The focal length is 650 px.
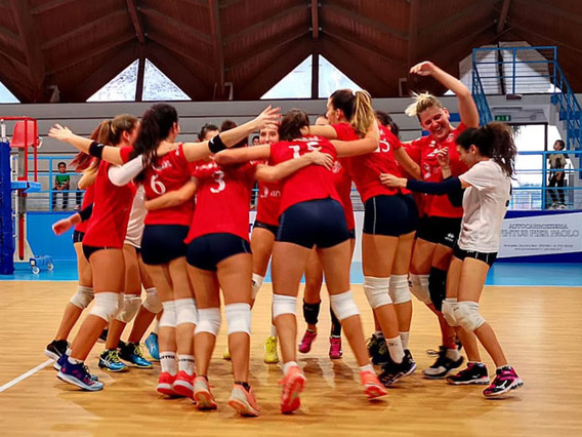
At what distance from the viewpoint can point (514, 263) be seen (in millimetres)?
12325

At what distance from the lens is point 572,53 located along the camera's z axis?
63.4 ft

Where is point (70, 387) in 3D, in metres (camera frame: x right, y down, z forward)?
(-1.48, 1.13, 4.32)

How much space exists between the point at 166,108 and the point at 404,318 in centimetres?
216

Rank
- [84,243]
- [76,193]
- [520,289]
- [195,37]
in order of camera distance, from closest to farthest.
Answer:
[84,243], [520,289], [76,193], [195,37]

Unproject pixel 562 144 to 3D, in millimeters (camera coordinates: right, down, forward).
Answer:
(5478, -1502, 13120)

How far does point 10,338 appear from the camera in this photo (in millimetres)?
5855

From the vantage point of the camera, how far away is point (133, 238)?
15.6 ft

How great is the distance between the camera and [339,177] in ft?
16.4

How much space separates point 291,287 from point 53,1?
55.0 feet

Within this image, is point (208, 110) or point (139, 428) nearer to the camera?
point (139, 428)

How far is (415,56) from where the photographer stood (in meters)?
18.7

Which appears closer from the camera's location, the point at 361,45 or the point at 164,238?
the point at 164,238

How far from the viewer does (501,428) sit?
347cm

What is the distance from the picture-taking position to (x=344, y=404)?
3.92 metres

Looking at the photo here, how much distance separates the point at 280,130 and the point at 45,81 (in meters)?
18.0

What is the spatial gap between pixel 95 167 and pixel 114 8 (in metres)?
15.9

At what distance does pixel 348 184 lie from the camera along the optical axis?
5147 mm

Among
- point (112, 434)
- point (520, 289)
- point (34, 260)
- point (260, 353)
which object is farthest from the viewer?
point (34, 260)

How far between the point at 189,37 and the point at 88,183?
50.8ft

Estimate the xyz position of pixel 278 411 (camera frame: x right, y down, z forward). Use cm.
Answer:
(-7, 112, 377)

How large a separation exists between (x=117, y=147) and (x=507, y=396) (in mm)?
3039
